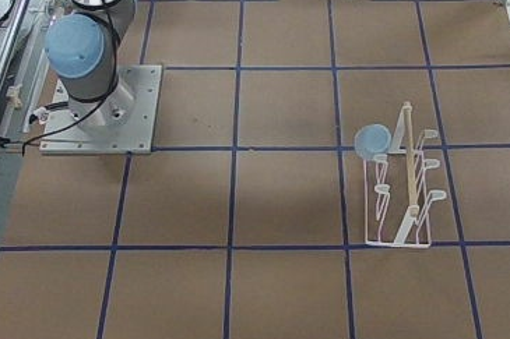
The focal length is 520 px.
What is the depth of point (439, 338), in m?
0.968
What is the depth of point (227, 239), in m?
1.069
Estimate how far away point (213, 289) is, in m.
1.020
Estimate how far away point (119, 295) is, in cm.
101.4
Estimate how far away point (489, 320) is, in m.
0.981
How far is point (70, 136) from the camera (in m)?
1.180
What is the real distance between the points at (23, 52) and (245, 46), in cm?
150.7
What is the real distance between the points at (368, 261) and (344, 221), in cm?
9.9
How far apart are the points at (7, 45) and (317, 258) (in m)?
1.858
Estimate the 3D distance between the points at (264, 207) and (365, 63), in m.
0.472
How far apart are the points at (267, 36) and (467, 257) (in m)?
0.738
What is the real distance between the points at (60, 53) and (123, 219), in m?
0.358
